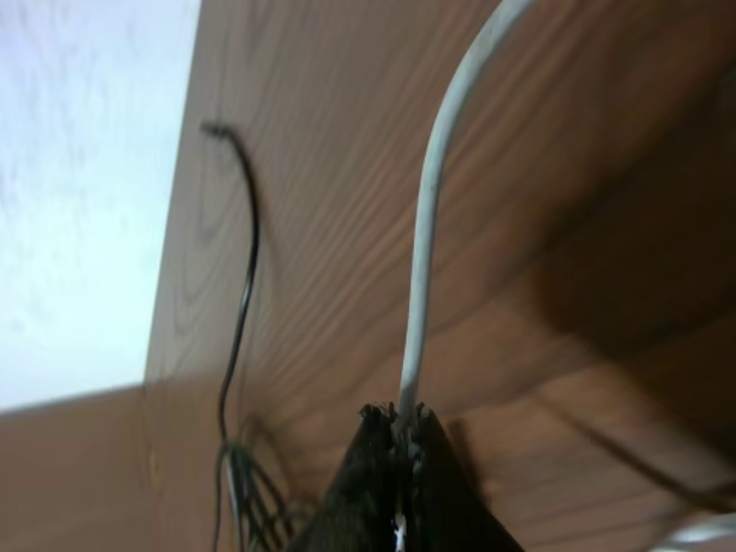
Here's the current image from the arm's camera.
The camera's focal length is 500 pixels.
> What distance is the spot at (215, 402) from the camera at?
The spot at (215, 402) sits about 44.7 cm away.
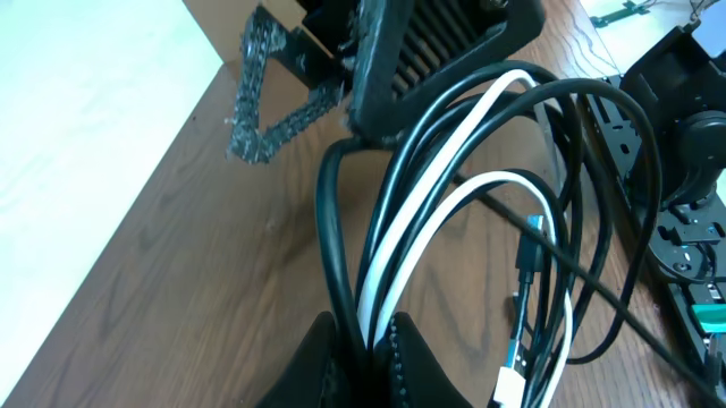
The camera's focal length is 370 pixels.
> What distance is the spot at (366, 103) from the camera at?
The spot at (366, 103) sits about 10.2 cm away.
